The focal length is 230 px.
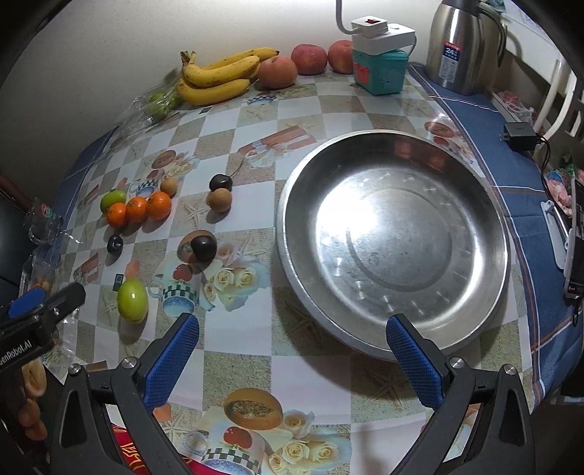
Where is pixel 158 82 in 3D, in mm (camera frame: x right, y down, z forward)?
(-355, -452, 390)

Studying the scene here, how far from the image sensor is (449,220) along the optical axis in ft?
0.644

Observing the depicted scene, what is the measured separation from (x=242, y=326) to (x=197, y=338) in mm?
90

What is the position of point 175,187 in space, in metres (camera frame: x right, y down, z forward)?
(-0.156, -0.086, 0.264)

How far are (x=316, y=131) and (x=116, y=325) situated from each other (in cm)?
36.9

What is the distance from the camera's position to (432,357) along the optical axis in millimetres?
66

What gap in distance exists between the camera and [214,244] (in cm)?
21.8

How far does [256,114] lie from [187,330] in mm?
336

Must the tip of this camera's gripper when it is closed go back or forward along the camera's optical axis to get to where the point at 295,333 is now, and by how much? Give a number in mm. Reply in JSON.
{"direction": "forward", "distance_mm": 54}

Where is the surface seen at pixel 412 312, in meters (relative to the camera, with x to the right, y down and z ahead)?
(0.108, 0.054, 0.172)

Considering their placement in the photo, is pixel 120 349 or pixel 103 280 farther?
pixel 103 280

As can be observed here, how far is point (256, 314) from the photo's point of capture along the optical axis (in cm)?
19.5

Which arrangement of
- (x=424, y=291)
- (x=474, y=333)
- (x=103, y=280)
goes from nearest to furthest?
(x=474, y=333) → (x=424, y=291) → (x=103, y=280)

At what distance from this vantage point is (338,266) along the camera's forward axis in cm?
19.9

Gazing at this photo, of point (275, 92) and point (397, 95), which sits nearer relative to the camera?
point (397, 95)

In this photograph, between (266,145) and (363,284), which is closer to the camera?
(363,284)

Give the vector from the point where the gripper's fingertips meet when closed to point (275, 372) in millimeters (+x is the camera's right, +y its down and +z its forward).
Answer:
(-14, 67, 42)

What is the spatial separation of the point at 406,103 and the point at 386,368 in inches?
15.22

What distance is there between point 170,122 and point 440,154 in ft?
1.567

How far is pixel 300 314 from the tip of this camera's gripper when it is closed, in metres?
0.063

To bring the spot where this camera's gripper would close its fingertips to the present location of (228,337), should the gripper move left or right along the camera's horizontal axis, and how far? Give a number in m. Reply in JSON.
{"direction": "left", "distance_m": 0.059}

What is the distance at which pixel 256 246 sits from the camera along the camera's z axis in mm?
221

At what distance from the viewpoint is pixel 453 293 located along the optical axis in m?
0.169

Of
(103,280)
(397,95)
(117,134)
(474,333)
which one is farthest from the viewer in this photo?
(117,134)

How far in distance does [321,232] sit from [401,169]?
12.7 cm

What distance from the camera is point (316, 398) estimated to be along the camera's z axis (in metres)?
0.156

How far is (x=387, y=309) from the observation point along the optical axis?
0.177m
